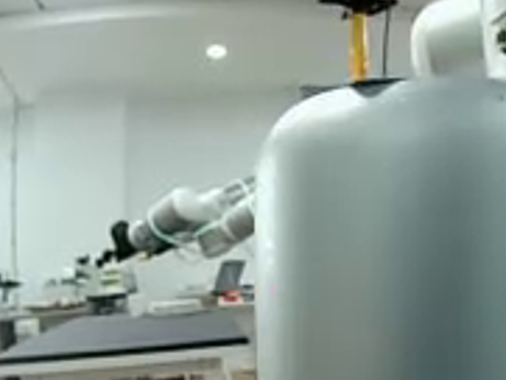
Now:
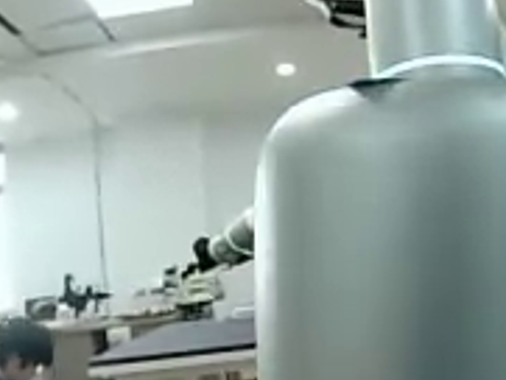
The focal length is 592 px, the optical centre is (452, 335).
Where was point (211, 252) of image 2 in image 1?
[130, 239]
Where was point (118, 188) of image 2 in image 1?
[34, 169]
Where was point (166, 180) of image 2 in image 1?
[83, 163]
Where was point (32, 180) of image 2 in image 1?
out of view
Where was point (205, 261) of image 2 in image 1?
[123, 248]
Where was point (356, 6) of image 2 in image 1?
out of view
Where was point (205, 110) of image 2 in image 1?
[129, 91]
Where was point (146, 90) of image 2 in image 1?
[71, 66]
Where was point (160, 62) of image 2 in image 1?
[88, 36]
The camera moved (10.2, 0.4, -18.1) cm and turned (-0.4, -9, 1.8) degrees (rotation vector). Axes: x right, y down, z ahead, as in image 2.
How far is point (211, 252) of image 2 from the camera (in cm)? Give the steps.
Same point in image 1: (130, 239)
Lens distortion: too large to triangulate
Estimated depth ≈ 180.0 cm
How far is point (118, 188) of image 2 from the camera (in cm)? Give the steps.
Same point in image 1: (34, 169)
Lens distortion: too large to triangulate
Estimated depth ≈ 458.5 cm
